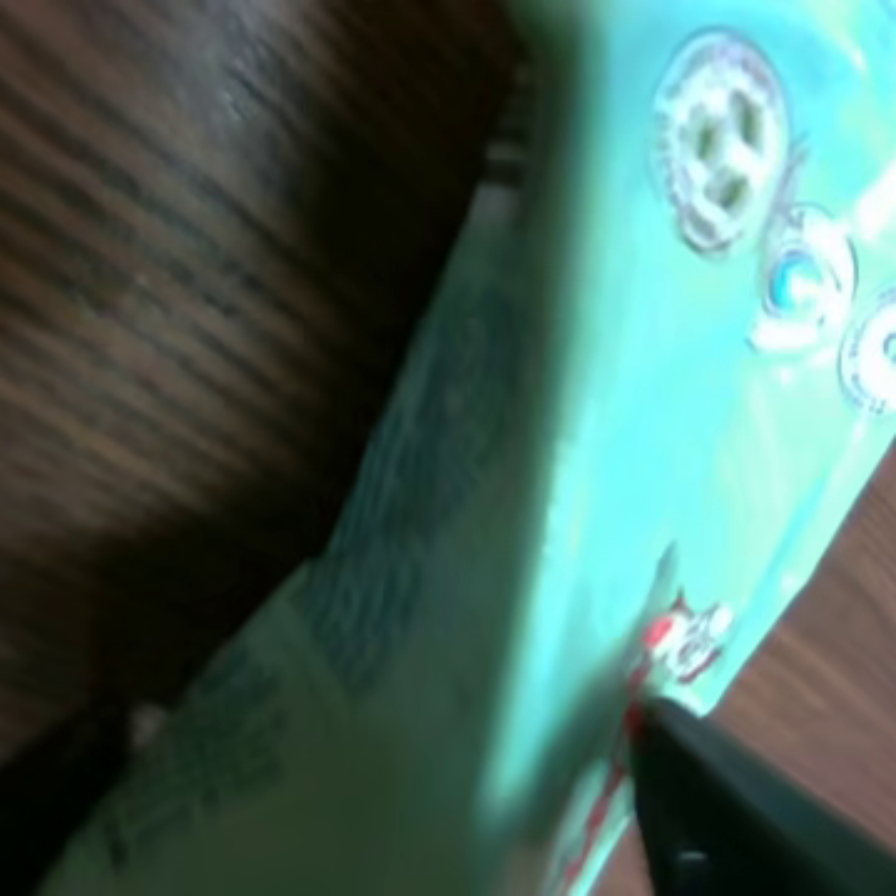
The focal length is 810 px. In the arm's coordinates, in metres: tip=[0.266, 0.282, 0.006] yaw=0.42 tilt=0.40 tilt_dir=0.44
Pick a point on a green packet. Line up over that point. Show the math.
Green packet: at (772, 165)
Going straight down, the gripper lands at: (374, 741)
Error right in the image ≈ 0.046 m
Error up in the image ≈ 0.063 m
Image right, in the arm's axes = (cos(yaw), sin(yaw)) = (cos(0.42), sin(0.42)) = (0.913, 0.408)
Image up, in the arm's axes = (-sin(yaw), cos(yaw)) = (-0.408, 0.913)
Move = error right * image right + error up * image up = 0.046 * (0.913, 0.408) + 0.063 * (-0.408, 0.913) = (0.016, 0.076) m
Goal = tip + move = (0.266, 0.282) + (0.016, 0.076) = (0.282, 0.358) m
Distance to move = sqrt(0.016^2 + 0.076^2) = 0.078 m
Lined up before the move (within 0.02 m)? 0.078 >= 0.02, so no
